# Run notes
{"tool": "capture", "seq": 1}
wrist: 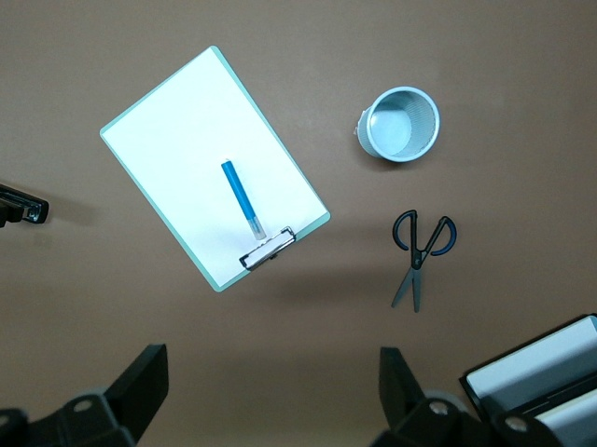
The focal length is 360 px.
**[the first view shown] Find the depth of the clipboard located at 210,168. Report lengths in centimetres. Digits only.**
55.2

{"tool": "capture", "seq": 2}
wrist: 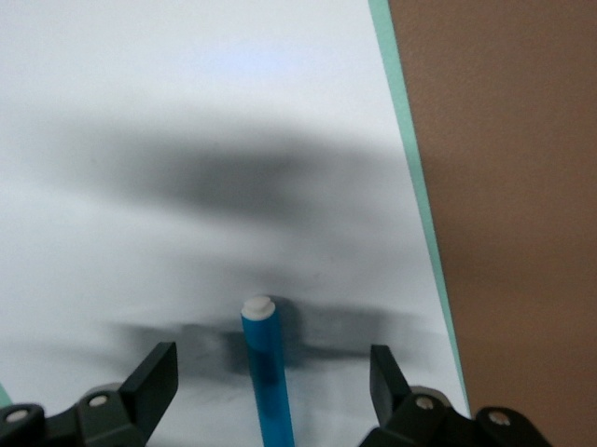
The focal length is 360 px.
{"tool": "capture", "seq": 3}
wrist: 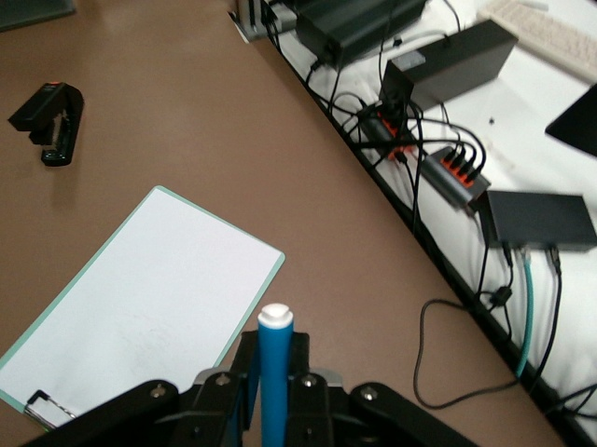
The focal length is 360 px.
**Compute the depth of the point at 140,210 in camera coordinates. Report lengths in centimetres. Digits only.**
51.2

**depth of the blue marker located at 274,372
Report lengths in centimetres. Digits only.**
15.3

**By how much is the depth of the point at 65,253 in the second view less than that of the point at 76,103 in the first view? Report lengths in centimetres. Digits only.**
38.6

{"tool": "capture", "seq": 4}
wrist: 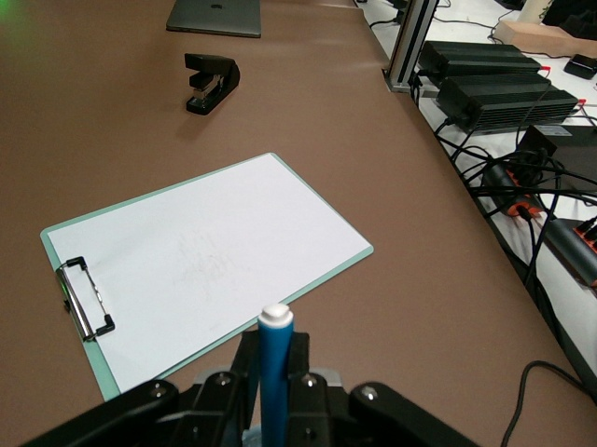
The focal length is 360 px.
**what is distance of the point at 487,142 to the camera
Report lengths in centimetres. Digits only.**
66.1

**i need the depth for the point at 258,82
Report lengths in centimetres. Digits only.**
69.0

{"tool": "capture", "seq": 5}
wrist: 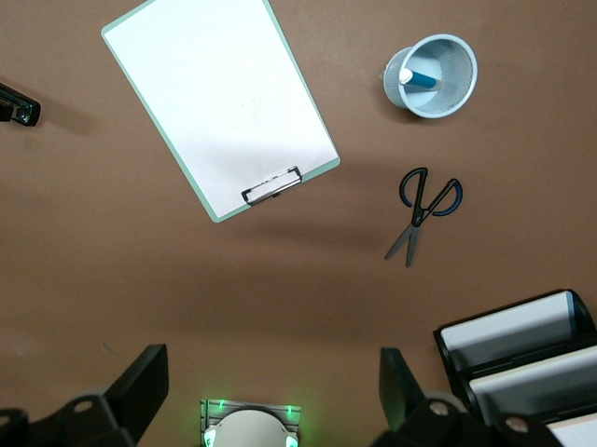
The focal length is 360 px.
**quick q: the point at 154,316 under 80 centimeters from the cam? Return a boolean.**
true

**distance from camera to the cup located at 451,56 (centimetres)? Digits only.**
44.1

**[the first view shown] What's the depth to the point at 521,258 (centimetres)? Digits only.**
56.2

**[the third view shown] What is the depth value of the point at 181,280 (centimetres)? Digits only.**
46.9

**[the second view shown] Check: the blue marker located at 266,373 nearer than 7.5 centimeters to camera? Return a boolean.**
false

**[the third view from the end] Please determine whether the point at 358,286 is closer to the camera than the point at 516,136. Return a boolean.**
true

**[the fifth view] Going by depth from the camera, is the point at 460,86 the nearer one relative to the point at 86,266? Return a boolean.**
true

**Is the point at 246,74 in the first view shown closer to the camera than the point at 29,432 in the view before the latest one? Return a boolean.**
false

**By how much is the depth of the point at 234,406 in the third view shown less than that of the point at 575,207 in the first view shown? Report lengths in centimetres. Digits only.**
44.2

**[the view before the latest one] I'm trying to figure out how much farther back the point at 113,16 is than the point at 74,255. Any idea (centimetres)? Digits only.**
44.7

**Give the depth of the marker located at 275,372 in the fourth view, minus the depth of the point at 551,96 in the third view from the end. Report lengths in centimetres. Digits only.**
-50.5

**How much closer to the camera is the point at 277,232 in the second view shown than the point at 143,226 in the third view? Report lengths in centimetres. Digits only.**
34.0

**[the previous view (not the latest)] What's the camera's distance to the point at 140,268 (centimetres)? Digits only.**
37.4

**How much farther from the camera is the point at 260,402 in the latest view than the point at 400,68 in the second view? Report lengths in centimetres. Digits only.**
55.1

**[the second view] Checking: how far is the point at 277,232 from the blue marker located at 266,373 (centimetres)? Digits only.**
6.5

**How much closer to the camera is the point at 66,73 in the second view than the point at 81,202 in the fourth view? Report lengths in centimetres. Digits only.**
28.9

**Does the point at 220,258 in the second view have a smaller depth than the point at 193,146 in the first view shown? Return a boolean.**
true

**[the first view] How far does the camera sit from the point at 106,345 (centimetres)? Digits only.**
60.3

